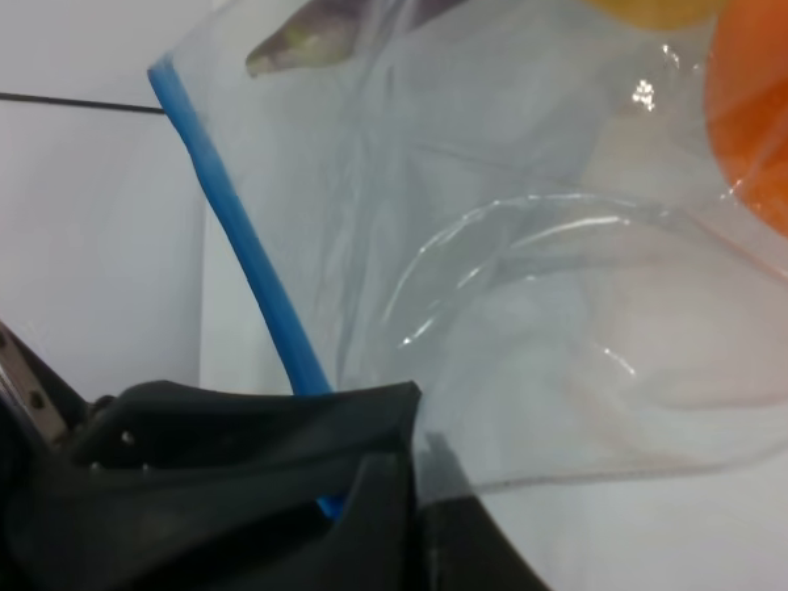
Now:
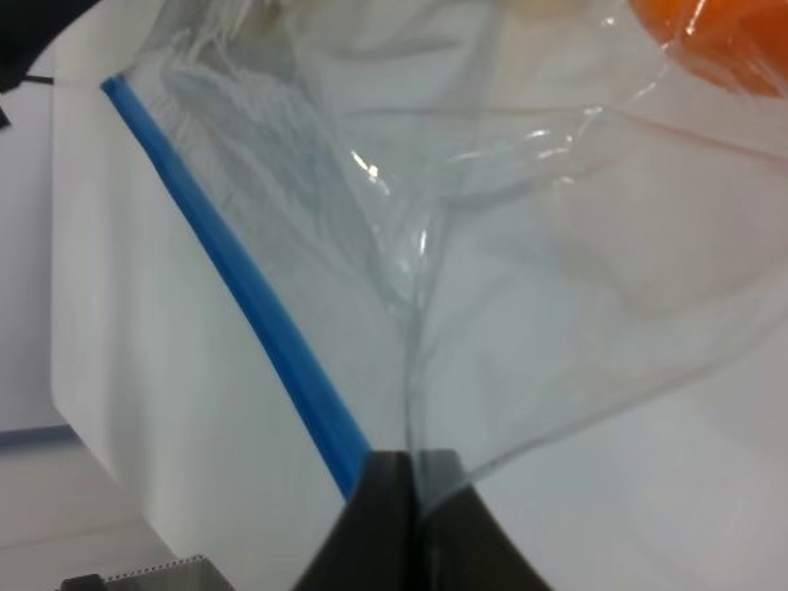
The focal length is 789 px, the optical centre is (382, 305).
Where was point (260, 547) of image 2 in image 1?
hidden
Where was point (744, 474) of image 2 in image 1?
out of view
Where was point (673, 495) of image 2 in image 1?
out of view
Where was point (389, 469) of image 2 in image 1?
on the gripper
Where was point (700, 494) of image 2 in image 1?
out of view
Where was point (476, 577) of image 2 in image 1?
on the gripper
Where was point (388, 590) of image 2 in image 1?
on the gripper
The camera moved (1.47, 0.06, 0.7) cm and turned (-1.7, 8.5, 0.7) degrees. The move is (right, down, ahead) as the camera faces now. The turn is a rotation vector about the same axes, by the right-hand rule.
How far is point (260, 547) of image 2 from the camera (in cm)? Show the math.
Match in image 1: hidden, so can't triangulate
Estimated depth ≈ 45.8 cm
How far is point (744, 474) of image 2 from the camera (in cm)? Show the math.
Match in image 1: out of view, so can't triangulate
Estimated depth ≈ 22.5 cm
